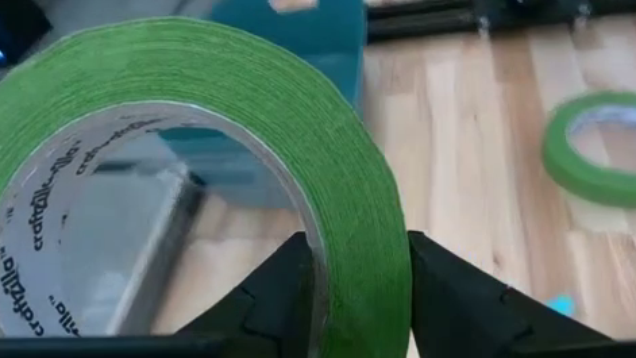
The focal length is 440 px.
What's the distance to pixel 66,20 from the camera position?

3.087 m.

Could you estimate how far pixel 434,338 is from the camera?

0.084 m.

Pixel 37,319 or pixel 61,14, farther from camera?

Pixel 61,14.

